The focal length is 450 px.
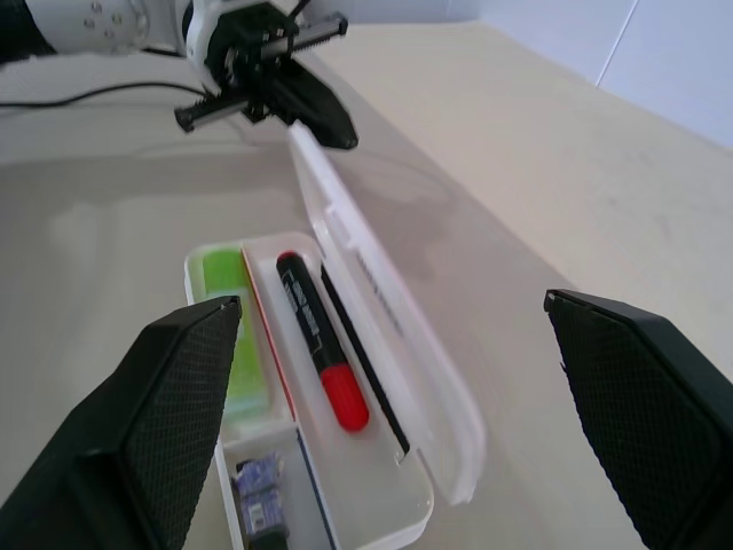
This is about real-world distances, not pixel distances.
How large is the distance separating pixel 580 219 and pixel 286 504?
343 millimetres

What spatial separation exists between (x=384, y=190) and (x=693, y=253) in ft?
0.901

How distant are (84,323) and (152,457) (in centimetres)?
23.8

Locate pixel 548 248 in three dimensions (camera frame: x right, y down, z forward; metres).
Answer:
(0.153, -0.023, 0.366)

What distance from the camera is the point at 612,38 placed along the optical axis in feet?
2.066

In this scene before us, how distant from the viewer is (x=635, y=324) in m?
0.074

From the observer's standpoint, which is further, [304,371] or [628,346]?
[304,371]

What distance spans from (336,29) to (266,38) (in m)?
0.049

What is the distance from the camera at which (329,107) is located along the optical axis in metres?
0.264

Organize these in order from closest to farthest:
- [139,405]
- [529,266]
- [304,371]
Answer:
[139,405] → [304,371] → [529,266]

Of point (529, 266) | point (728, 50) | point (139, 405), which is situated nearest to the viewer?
point (139, 405)

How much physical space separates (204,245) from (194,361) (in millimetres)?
239

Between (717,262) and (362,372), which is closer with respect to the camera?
(362,372)

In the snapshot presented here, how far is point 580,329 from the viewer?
0.290 feet

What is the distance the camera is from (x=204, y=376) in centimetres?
8.0

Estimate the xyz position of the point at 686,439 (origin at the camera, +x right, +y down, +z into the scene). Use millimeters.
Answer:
(44, 22, 60)

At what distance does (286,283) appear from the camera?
28.1 cm

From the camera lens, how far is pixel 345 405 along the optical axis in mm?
228

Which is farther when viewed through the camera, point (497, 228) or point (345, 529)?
point (497, 228)

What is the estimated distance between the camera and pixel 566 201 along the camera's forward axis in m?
0.424

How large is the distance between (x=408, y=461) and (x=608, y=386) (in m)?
0.163

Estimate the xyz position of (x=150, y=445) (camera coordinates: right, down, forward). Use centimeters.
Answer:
(-2.9, 2.3, 6.1)

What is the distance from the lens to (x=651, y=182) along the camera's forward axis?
1.556 ft
